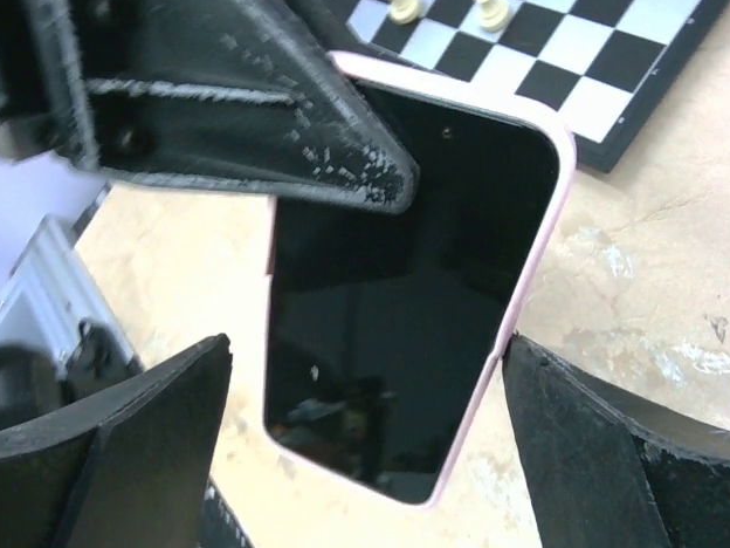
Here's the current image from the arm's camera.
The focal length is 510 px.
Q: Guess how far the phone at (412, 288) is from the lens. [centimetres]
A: 14.2 cm
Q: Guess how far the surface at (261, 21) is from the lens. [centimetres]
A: 11.0 cm
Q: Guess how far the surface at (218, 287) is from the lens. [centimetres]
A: 48.3 cm
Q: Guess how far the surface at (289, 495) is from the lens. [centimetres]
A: 39.8 cm
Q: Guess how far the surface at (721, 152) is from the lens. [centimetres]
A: 30.4 cm
